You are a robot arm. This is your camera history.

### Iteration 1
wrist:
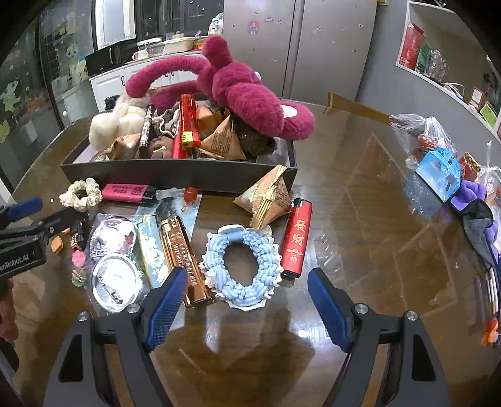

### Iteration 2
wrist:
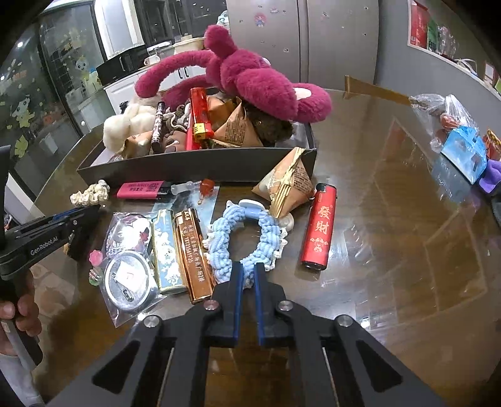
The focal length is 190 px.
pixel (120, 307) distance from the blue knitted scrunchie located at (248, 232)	127 mm
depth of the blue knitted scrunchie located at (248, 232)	161 mm
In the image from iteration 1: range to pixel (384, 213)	203 mm
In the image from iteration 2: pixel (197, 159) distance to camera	168 mm
